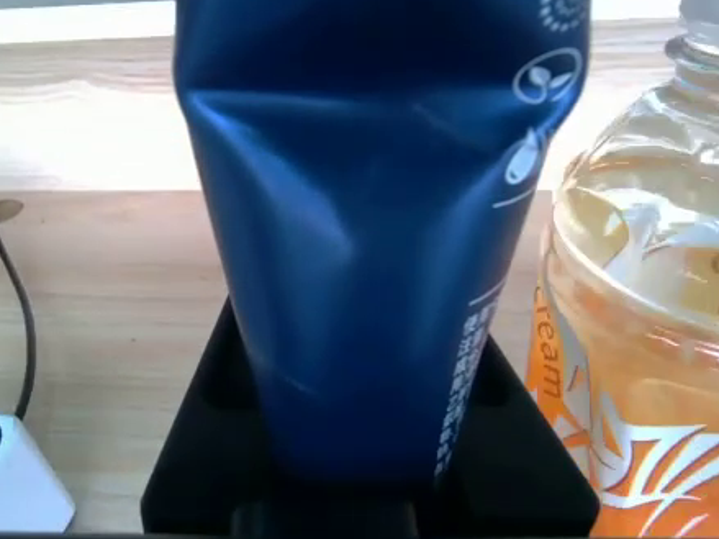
Is pixel (105, 125) at less than 100 centimeters from the camera? Answer in JSON. Answer: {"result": true}
Between pixel (207, 457) and pixel (385, 66), what's the distance? Measure in cm. Answer in JSON. Answer: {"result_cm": 5.5}
Is the drink bottle @ (678, 300) further back in the scene than pixel (505, 72)? Answer in JSON. Answer: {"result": true}
Is pixel (207, 457) nearer to the camera than pixel (63, 141), or the other way round? Answer in JSON. Answer: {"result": "pixel (207, 457)"}
Report the depth value at pixel (385, 66). Measure in cm. Answer in JSON. Answer: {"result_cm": 4.4}
